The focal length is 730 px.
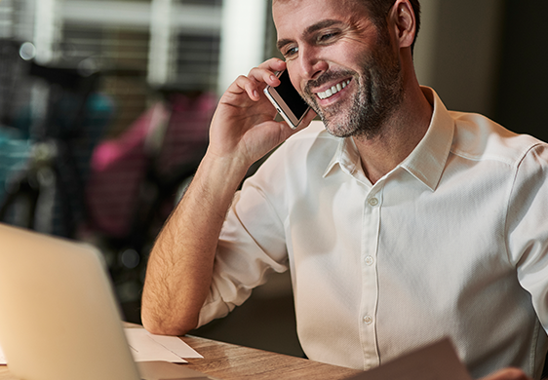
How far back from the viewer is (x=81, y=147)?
3.66 m

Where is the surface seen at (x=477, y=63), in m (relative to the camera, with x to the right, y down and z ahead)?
(1.25, -0.78, 4.48)

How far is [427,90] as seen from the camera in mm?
1506

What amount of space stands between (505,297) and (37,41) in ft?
9.44

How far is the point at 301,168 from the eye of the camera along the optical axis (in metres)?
1.52

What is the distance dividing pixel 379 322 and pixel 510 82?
12.0 feet

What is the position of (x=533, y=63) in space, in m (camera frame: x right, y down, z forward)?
(1.62, -0.79, 4.54)

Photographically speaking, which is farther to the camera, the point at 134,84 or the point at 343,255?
the point at 134,84

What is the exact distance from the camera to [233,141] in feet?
4.94

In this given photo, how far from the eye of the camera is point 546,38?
449 centimetres

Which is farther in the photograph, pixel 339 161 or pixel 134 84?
pixel 134 84

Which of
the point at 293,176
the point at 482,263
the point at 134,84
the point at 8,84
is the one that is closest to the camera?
the point at 482,263

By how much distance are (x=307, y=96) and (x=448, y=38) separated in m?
3.14

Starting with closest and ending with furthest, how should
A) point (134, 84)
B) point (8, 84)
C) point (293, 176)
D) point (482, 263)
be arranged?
point (482, 263)
point (293, 176)
point (8, 84)
point (134, 84)

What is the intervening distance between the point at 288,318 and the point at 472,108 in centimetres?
182

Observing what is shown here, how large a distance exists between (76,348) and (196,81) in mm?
3492

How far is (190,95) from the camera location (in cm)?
384

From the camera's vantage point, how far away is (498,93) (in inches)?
183

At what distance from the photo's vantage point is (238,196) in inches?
62.8

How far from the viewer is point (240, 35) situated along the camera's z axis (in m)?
4.35

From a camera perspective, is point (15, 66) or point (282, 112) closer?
point (282, 112)

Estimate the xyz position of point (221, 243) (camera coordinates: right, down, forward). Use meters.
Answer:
(-0.11, 0.11, 1.51)

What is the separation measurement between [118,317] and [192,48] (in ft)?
11.6
